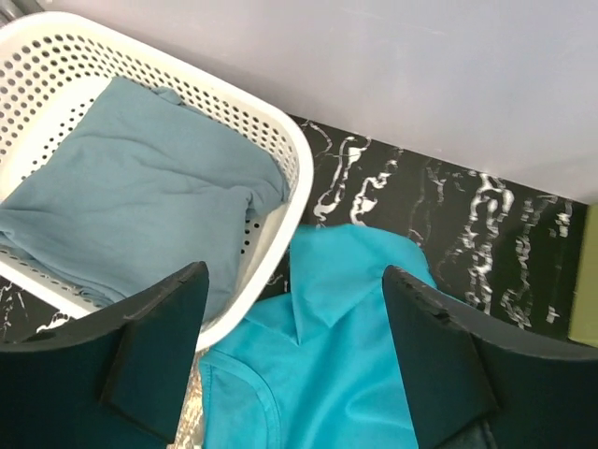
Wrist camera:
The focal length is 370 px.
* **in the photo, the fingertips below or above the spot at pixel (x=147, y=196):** Below
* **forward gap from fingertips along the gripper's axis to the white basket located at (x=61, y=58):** 12.4 inches
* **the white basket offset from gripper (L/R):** Left by 10.4 inches
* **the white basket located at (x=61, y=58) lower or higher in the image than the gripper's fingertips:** Higher
